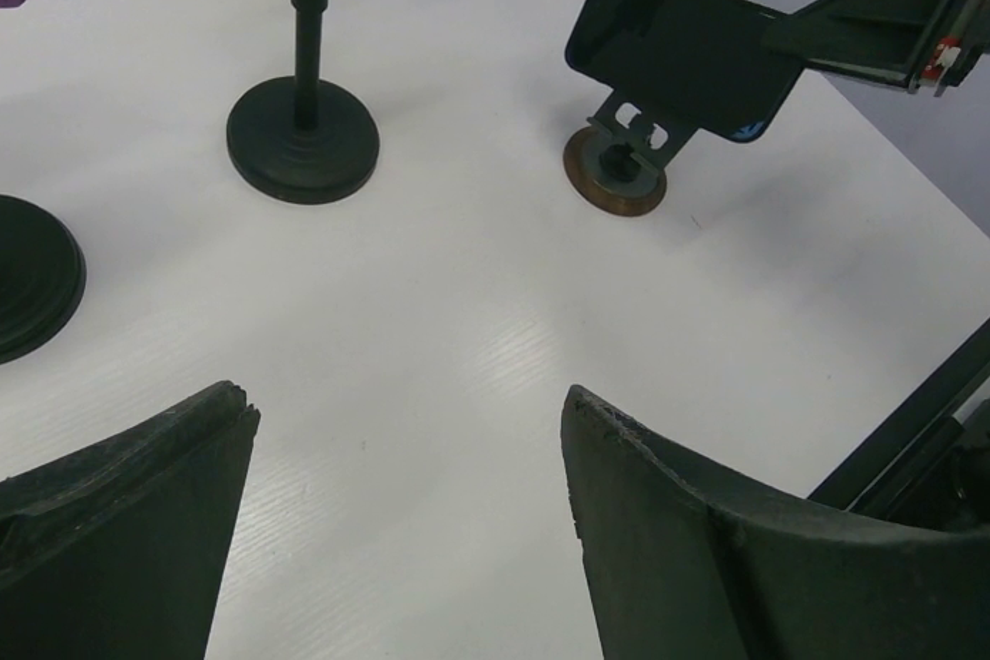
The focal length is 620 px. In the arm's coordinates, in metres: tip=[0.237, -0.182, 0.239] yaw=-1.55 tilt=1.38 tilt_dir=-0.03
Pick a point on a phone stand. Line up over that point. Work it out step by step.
Phone stand: at (302, 140)
Where the gripper would land: (327, 538)
Offset right in the picture ~ -0.041 m
Offset up in the picture ~ 0.270 m
Picture right, in the arm's axes = (cos(yaw), sin(yaw)) = (cos(-1.55), sin(-1.55)) = (0.021, -1.000)
Picture up, in the arm's axes = (-sin(yaw), cos(yaw)) = (1.000, 0.021)
Move = offset right * picture right + offset up * picture up = -0.041 * (0.021, -1.000) + 0.270 * (1.000, 0.021) = (0.269, 0.047) m
Target = tip + move = (0.237, -0.182) + (0.269, 0.047) = (0.506, -0.135) m
Length of the move = sqrt(0.269**2 + 0.047**2) = 0.273 m
Lined up before moving (within 0.02 m)? 0.273 >= 0.02, so no
